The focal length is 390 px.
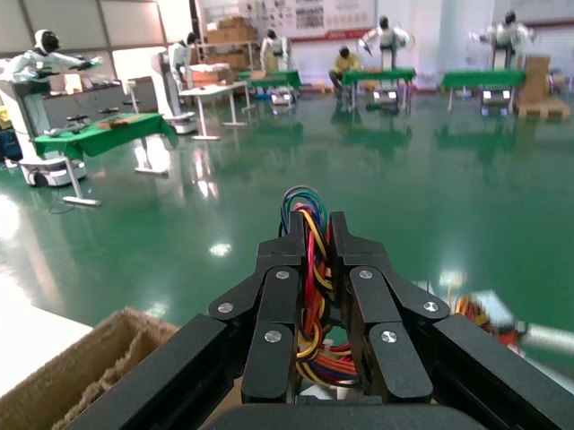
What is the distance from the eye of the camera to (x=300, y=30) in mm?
8844

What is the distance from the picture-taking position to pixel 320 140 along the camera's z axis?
5703 millimetres

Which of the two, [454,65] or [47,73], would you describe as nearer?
[47,73]

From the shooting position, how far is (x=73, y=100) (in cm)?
714.0

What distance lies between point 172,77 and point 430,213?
499.0 centimetres

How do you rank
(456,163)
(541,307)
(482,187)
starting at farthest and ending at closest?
(456,163)
(482,187)
(541,307)

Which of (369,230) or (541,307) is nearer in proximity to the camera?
(541,307)

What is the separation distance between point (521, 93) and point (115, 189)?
21.333ft

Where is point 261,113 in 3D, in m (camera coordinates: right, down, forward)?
(-0.492, -1.959, 7.564)

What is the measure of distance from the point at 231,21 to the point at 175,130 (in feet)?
13.318

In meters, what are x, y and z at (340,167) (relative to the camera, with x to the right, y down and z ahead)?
(0.630, -0.554, 4.621)

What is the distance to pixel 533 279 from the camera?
2.500 meters

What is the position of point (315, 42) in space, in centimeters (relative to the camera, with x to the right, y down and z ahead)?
(63.7, -389.5, 883.1)

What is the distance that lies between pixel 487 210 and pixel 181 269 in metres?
2.600

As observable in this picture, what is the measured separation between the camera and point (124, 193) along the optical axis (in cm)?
423.9

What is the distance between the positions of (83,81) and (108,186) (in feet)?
13.807

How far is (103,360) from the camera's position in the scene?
678 millimetres

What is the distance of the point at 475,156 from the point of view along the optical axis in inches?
181.88

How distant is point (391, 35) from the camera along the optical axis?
7362mm

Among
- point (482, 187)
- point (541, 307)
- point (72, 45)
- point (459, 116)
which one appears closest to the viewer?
point (541, 307)

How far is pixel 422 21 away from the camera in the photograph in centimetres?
772.9

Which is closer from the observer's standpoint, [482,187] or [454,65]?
[482,187]

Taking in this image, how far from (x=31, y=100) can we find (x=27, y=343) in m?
4.033
